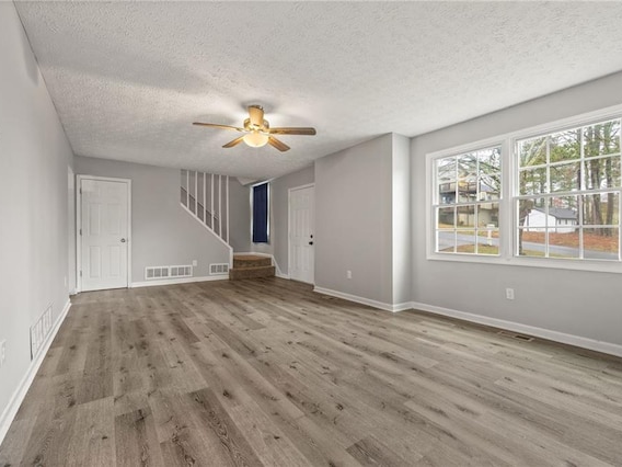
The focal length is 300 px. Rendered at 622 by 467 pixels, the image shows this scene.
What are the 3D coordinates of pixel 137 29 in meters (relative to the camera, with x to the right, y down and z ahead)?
(-1.21, -1.42, 2.08)

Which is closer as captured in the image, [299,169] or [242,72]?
[242,72]

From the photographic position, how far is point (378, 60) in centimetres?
248

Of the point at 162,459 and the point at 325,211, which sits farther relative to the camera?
the point at 325,211

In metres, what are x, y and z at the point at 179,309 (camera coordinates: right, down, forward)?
(-1.84, 1.06, 4.18)

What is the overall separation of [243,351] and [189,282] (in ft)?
13.6

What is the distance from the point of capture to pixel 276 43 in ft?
7.35

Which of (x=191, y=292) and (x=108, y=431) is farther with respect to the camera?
(x=191, y=292)

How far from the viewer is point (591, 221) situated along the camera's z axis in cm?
288

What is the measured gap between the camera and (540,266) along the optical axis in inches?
124

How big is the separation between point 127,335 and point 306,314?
2.05 meters

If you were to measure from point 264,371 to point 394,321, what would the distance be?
1.93 metres

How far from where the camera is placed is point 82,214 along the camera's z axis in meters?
5.31

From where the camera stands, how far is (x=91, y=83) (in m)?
2.83

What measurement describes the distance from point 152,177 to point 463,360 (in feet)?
20.0

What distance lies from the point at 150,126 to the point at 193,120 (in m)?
0.67

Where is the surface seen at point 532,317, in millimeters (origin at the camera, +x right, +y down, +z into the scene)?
(2332, 882, 3182)

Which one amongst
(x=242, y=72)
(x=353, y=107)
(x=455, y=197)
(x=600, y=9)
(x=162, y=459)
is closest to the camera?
(x=162, y=459)

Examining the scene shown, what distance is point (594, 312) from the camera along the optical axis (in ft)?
9.14

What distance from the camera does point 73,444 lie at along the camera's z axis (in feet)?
4.96

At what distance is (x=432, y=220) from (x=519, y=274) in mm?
1237

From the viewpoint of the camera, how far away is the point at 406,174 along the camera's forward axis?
4.36 metres

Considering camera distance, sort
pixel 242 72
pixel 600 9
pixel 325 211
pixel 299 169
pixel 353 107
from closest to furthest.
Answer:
1. pixel 600 9
2. pixel 242 72
3. pixel 353 107
4. pixel 325 211
5. pixel 299 169
